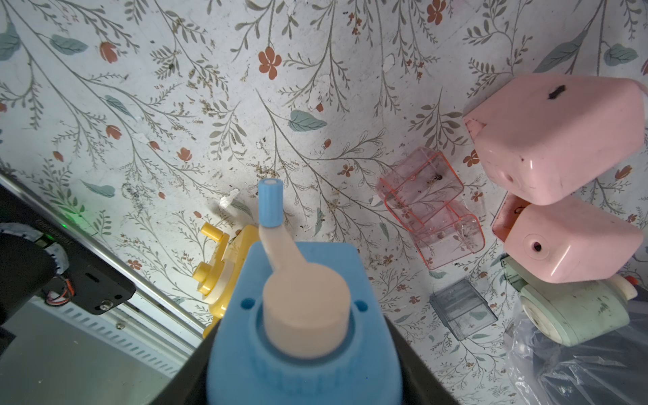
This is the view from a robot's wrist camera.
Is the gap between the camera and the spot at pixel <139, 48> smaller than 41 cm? Yes
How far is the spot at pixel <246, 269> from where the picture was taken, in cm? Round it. 9 cm
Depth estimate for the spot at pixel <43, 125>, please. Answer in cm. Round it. 18 cm
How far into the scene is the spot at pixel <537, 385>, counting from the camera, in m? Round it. 0.31 m
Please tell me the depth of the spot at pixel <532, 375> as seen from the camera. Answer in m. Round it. 0.32 m
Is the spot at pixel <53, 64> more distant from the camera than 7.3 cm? Yes
